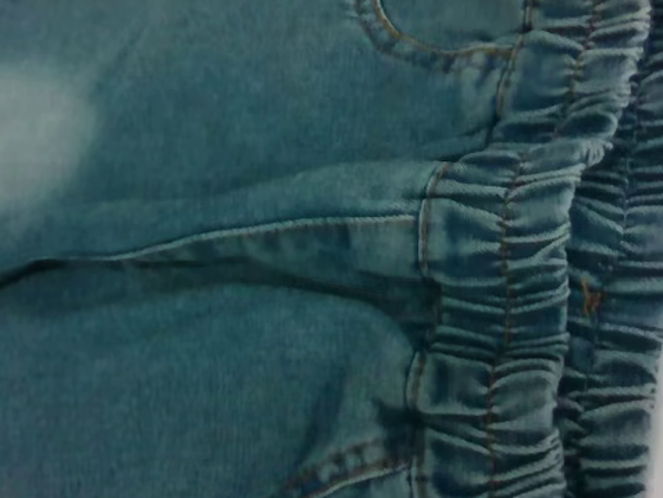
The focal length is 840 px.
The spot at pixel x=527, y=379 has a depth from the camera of 22 centimetres.
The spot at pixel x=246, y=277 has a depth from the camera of 29 centimetres.
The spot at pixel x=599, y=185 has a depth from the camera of 25 centimetres.
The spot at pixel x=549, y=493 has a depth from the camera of 21 centimetres.
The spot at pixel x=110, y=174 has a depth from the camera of 36 centimetres.
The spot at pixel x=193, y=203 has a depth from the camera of 30 centimetres.
